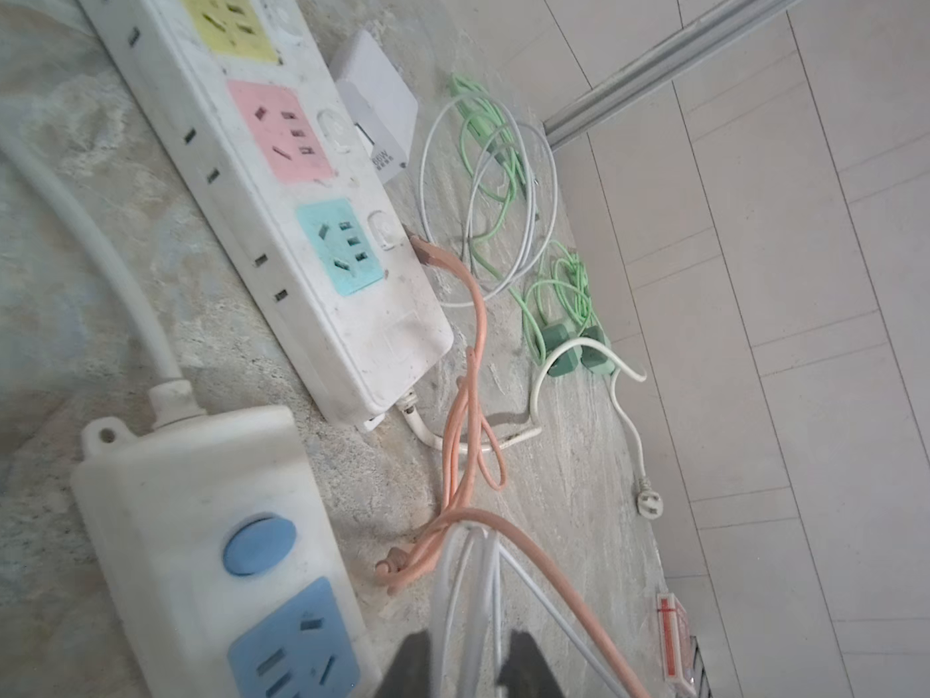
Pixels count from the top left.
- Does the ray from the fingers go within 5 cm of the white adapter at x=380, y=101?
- No.
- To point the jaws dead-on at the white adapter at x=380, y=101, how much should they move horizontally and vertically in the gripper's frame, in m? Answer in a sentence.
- The in-plane displacement from the gripper axis to the white adapter at x=380, y=101 amounts to 0.04 m to the left and 0.11 m up.
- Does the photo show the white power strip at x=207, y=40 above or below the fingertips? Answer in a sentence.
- The white power strip at x=207, y=40 appears above the fingertips in the photo.
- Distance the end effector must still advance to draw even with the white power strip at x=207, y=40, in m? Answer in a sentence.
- Projected onto the approach axis, the distance from the fingertips to the white power strip at x=207, y=40 comes to 0.12 m.
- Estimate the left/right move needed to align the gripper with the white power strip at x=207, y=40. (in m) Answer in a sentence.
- Relative to the jaws, the side-to-side position of the white power strip at x=207, y=40 is 0.08 m to the left.
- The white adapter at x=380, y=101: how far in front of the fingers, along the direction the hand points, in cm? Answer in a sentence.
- The forward distance from the fingertips along the gripper's pointing direction to the white adapter at x=380, y=101 is 22 cm.
